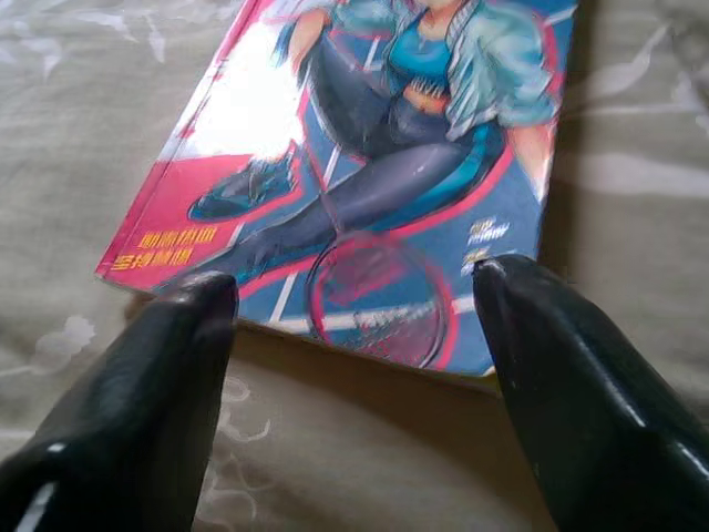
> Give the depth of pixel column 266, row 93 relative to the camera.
18.1 cm
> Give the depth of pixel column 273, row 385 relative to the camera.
14.5 cm
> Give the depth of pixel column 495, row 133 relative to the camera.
15.3 cm
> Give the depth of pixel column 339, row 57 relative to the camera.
18.1 cm
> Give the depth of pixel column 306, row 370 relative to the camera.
14.5 cm
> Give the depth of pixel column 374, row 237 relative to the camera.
14.8 cm
